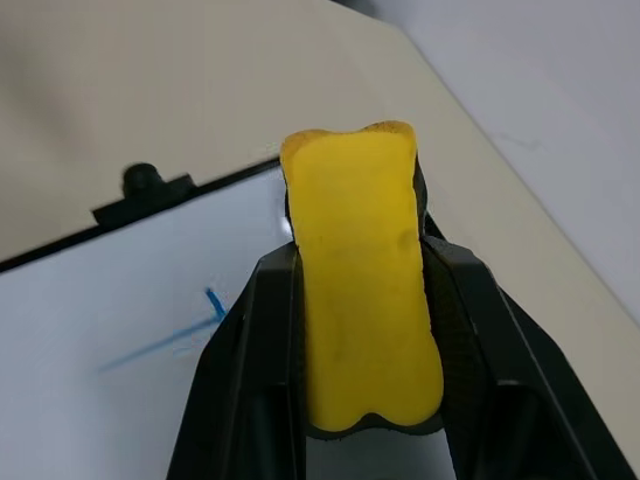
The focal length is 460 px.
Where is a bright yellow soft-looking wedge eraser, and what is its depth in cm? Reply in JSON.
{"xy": [373, 354], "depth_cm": 8.0}
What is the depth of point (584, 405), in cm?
6.0
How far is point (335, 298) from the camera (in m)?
0.084
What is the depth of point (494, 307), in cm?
7.0
